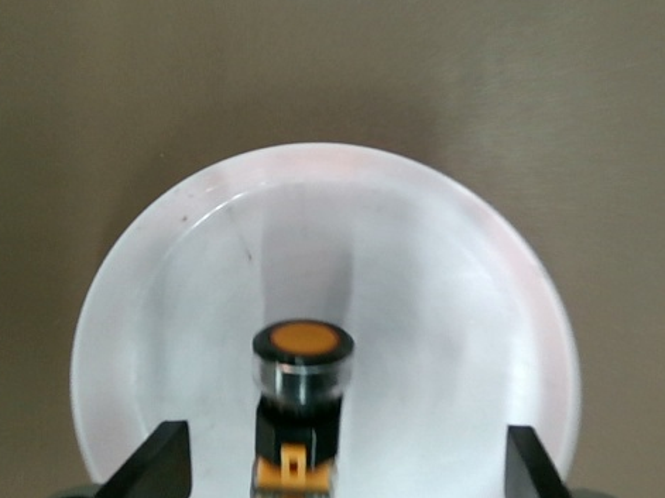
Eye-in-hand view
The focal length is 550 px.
The gripper needs to line up with the orange switch at x=302, y=425; what side-to-side move does that take? Answer: Something like 1.7 cm to the left.
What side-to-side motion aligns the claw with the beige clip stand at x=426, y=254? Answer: I can't find the beige clip stand in this picture.
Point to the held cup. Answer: I can't see the held cup here.
